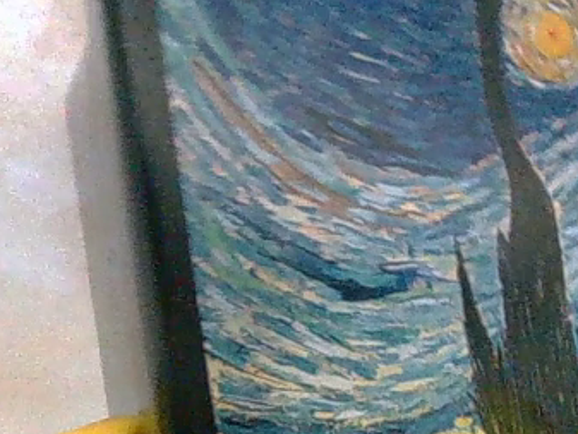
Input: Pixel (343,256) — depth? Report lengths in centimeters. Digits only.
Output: 8.0
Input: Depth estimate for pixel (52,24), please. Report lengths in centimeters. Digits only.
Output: 15.0
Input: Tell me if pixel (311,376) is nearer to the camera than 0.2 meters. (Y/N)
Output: Y
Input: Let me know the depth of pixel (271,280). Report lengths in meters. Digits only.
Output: 0.077
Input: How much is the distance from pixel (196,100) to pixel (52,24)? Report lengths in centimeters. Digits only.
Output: 9.1
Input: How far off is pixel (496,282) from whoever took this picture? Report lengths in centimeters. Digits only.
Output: 8.7
